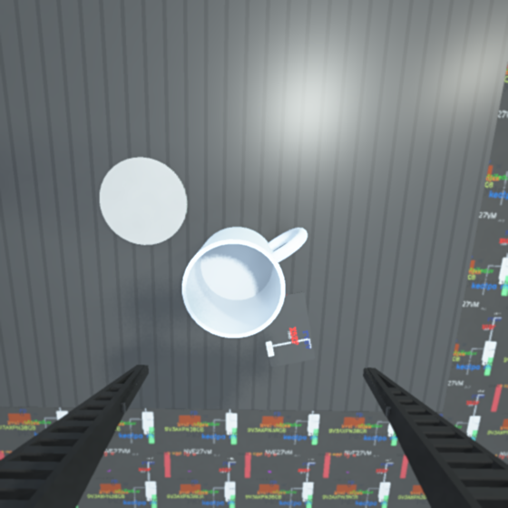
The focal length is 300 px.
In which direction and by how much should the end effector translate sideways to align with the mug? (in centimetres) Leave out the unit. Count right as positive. -2.0
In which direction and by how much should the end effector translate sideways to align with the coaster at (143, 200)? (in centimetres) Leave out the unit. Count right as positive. -11.7
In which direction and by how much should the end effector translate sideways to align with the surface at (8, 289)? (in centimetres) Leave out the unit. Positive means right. -27.4
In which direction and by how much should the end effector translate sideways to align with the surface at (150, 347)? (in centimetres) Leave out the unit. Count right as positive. -12.4
